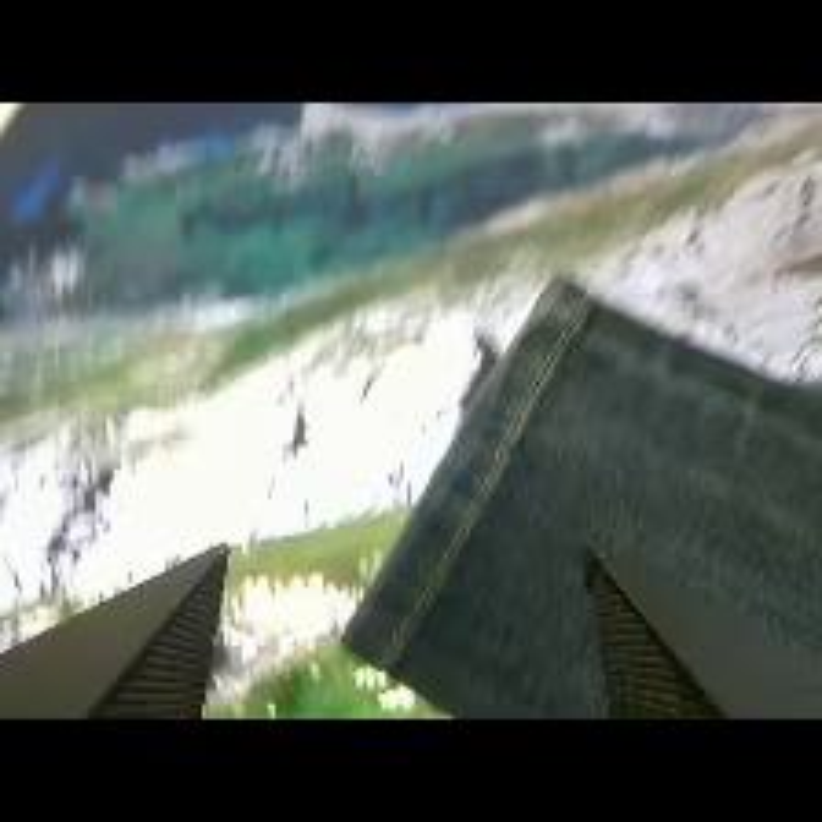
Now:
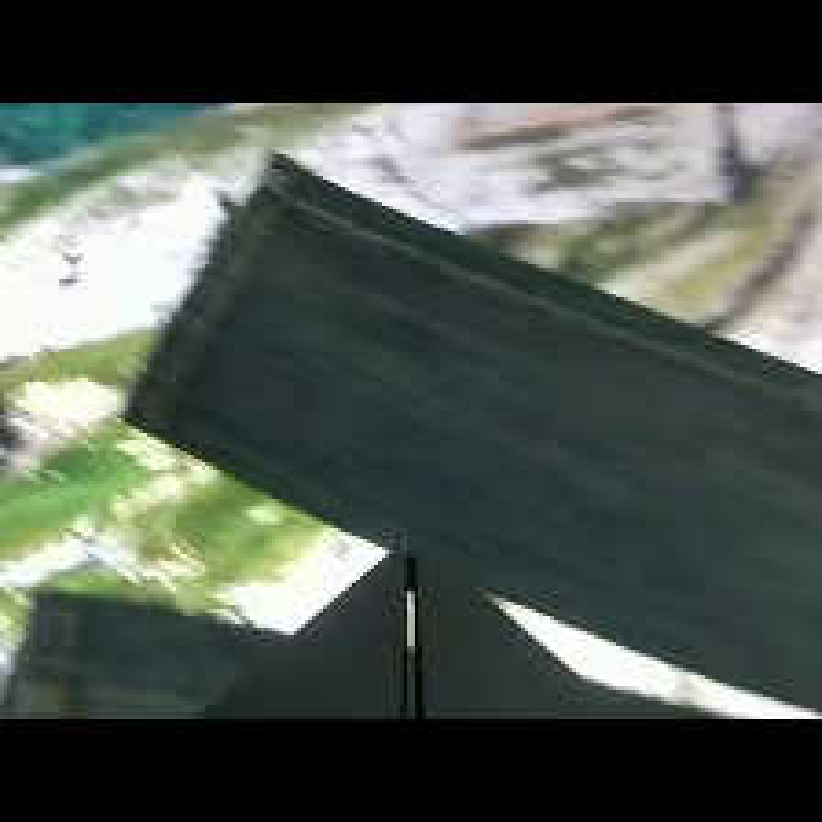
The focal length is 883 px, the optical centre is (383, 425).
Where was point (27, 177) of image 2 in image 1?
[258, 302]
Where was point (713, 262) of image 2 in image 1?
out of view
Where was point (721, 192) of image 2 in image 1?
out of view
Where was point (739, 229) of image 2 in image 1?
out of view
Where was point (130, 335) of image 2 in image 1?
[377, 527]
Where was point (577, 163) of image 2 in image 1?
out of view
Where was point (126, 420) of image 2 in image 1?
[365, 656]
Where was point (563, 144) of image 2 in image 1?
out of view
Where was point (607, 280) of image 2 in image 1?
out of view
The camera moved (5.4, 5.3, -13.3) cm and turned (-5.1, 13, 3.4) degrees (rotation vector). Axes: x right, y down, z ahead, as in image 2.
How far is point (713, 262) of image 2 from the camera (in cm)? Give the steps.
Same point in image 1: out of view, so can't triangulate
Depth ≈ 49.2 cm
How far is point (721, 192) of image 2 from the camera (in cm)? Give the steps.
Same point in image 1: out of view, so can't triangulate
Depth ≈ 50.5 cm
